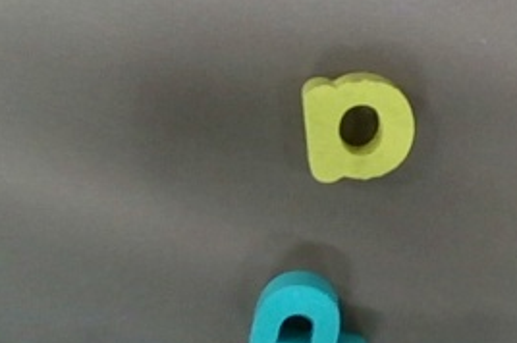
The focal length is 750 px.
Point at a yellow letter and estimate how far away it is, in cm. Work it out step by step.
Location: (361, 93)
Endpoints: (307, 131), (414, 121)
Span in pixels = sqrt((414 - 307)^2 + (131 - 121)^2) = 107 px
Actual span ≈ 2.5 cm
Depth = focal length * actual span / span in pixels = 750 * 2.5 / 107 = 17.5 cm
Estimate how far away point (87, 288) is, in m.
0.190
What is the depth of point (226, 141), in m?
0.179
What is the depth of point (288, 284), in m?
0.187
